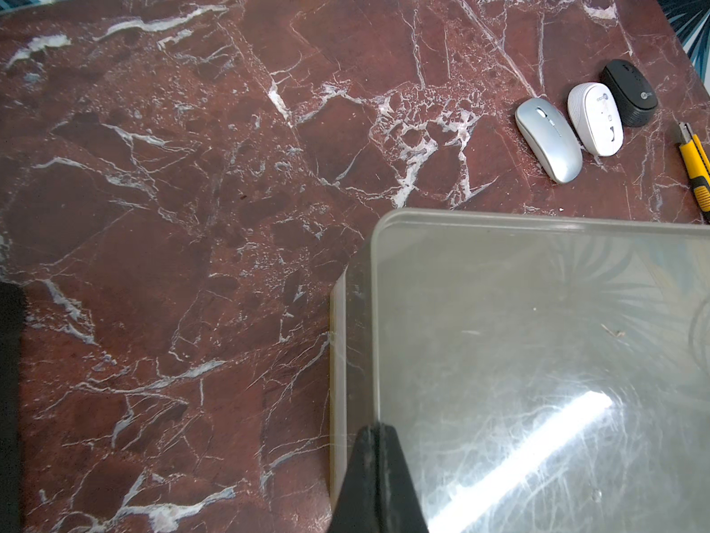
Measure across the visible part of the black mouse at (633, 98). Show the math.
Actual span ≈ 9.9 cm
Endpoints: (613, 59), (647, 124)
Apparent span = sqrt((647 - 613)^2 + (124 - 59)^2) = 73 px
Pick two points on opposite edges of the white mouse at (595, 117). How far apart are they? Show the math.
Actual span ≈ 9.7 cm
Endpoints: (582, 83), (610, 155)
Apparent span = sqrt((610 - 582)^2 + (155 - 83)^2) = 77 px
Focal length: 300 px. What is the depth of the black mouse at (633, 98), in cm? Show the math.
Depth = focal length * actual span / apparent span = 300 * 9.9 / 73 = 40.7 cm
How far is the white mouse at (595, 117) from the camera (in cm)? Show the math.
Depth = focal length * actual span / apparent span = 300 * 9.7 / 77 = 37.8 cm
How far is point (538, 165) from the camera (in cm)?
39.5
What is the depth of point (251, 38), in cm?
33.4
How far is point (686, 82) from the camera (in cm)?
48.7
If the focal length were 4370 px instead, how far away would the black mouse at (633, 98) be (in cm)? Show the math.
Depth = focal length * actual span / apparent span = 4370 * 9.9 / 73 = 592.6 cm
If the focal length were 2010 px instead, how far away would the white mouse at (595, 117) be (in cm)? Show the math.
Depth = focal length * actual span / apparent span = 2010 * 9.7 / 77 = 253.2 cm
